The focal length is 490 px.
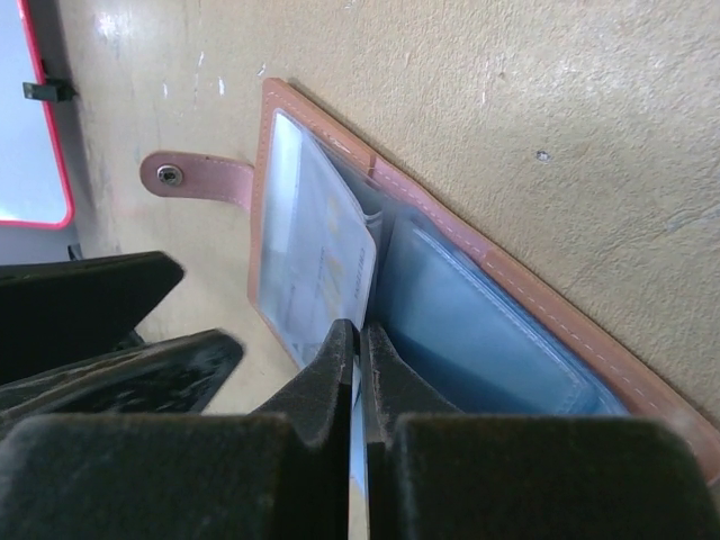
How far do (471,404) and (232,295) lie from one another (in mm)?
159

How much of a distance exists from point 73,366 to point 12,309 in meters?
0.056

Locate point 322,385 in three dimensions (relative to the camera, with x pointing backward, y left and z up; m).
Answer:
(-0.091, 0.007, -0.022)

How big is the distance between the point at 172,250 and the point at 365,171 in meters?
0.214

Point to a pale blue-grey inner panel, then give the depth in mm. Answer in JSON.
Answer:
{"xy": [485, 326], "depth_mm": 113}

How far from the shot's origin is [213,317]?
281mm

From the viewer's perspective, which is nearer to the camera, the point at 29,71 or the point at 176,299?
the point at 176,299

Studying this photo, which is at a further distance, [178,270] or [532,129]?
[178,270]

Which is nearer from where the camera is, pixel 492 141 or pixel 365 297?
pixel 492 141

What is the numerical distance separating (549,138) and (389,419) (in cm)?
6.3

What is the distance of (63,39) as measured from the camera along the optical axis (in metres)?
0.426

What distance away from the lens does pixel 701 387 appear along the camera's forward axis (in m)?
0.084

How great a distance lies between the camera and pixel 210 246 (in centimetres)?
25.9

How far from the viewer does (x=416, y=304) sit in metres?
0.131

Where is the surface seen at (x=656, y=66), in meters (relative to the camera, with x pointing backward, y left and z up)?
(-0.079, -0.049, 0.033)

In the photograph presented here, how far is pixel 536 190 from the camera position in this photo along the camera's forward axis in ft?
0.333

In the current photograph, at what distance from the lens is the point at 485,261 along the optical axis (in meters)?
0.113

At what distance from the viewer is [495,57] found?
102mm
